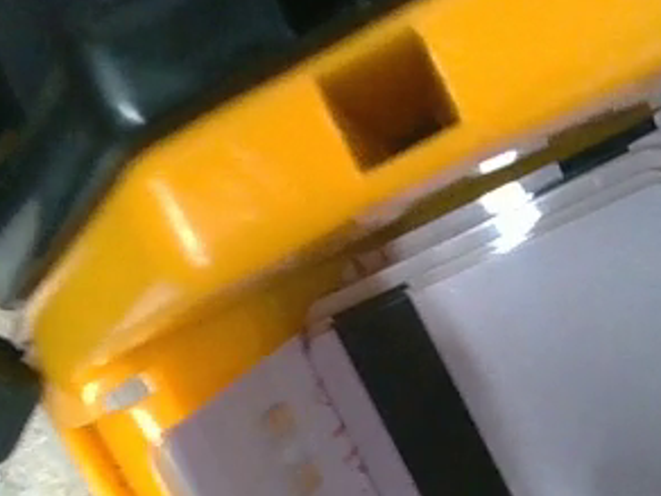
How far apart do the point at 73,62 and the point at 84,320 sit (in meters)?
0.027

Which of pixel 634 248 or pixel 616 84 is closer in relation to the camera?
pixel 616 84

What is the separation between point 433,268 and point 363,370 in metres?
0.016

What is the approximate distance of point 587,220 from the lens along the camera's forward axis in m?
0.104

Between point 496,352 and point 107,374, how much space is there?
1.86 inches

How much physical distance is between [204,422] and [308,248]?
3.9cm

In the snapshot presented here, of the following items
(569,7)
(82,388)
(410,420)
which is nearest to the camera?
(569,7)

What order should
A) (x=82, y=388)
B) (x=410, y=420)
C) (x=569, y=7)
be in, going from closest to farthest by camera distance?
(x=569, y=7), (x=82, y=388), (x=410, y=420)

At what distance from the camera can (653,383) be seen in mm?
106

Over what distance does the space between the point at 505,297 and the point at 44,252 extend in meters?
0.055

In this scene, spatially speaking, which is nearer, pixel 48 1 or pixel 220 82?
pixel 220 82

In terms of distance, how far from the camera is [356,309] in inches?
4.42

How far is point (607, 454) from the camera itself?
108mm

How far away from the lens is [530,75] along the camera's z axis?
0.172ft

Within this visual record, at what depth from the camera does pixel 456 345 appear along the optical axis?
110 millimetres

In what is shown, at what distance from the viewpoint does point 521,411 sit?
109 mm

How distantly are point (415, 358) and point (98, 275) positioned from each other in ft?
0.166

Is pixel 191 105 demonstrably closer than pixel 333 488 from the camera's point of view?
Yes

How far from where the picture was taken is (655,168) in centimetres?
10.1

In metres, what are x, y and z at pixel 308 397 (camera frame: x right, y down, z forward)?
(-0.003, 0.019, 0.111)

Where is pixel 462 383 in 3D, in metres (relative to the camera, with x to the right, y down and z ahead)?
(0.016, 0.017, 0.110)

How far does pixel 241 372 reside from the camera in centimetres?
10.3

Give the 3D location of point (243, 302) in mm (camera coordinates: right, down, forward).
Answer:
(-10, 7, 106)
